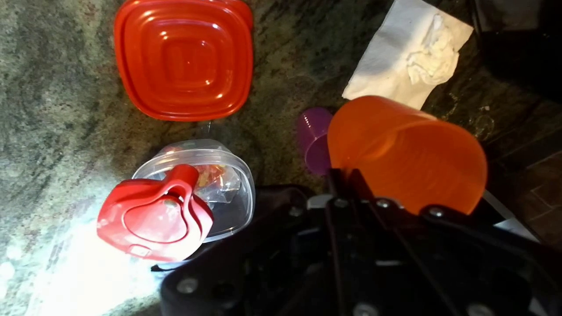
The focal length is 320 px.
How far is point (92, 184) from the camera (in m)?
0.483
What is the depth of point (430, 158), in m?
0.220
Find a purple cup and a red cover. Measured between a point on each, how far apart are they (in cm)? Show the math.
Purple cup: at (312, 131), depth ≈ 43.9 cm
Red cover: at (155, 219), depth ≈ 40.6 cm
Gap in the image plane ≈ 23.1 cm
Depth gap = 43.9 - 40.6 = 3.3 cm
Straight-line distance = √(gap in the image plane² + depth gap²) = √(23.1² + 3.3²) = 23.3 cm
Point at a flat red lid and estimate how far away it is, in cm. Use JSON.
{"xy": [187, 61], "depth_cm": 39.8}
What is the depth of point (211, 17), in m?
0.367
